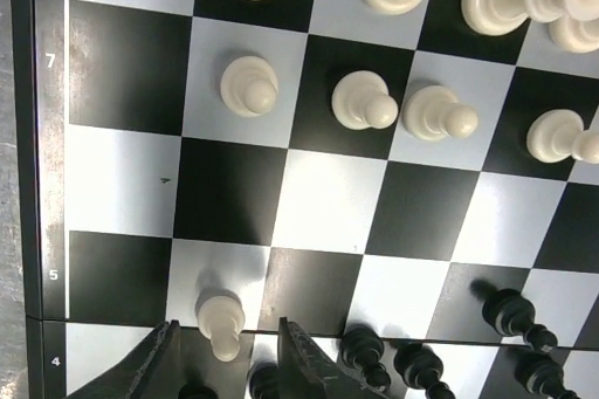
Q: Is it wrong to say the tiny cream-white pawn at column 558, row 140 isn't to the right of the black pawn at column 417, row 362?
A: yes
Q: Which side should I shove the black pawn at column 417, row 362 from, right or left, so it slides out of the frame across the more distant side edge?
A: right
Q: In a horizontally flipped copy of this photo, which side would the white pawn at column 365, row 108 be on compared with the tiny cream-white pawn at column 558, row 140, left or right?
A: right
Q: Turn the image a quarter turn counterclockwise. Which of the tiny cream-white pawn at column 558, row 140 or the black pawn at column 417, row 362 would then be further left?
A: the tiny cream-white pawn
